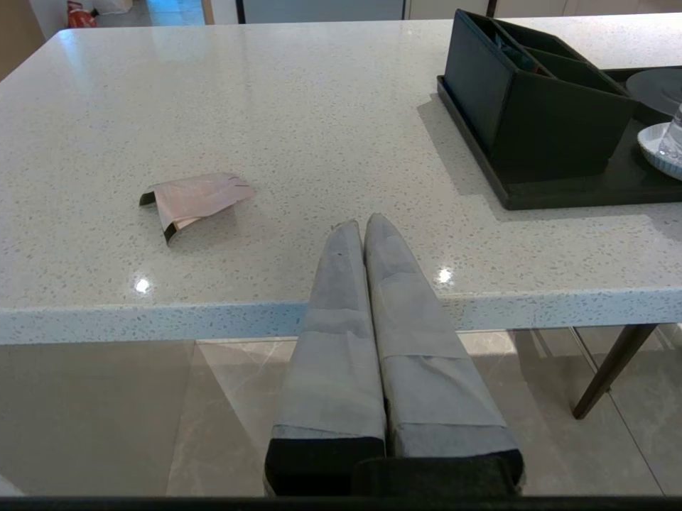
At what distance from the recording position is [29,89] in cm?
53.2

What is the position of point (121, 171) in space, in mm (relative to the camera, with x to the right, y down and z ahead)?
(-205, -78, 418)

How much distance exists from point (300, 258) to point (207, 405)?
97.2 centimetres

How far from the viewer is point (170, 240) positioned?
1.125 feet

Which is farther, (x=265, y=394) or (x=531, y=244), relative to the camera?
(x=265, y=394)

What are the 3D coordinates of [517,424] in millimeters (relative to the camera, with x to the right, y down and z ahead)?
(435, 419, 1148)

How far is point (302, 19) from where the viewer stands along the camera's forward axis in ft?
5.944

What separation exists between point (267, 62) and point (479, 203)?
0.357 metres

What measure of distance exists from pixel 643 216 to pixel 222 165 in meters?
0.359

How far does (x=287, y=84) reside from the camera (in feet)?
1.797

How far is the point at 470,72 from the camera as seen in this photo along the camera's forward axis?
18.15 inches

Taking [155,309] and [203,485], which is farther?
[203,485]

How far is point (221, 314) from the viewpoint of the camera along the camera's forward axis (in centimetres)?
31.0

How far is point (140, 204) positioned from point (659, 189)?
1.400ft

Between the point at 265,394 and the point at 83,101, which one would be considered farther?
the point at 265,394

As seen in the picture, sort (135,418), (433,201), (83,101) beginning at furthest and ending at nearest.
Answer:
(135,418)
(83,101)
(433,201)

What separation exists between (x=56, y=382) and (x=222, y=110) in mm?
437

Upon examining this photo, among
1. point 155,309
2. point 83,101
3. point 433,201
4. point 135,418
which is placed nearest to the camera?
point 155,309

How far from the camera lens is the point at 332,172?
419 mm

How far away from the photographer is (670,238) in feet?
1.165

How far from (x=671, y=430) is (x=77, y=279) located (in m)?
1.351

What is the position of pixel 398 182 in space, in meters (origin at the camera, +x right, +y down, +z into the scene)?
(0.050, -0.065, 0.412)

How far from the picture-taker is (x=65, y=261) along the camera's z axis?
331mm
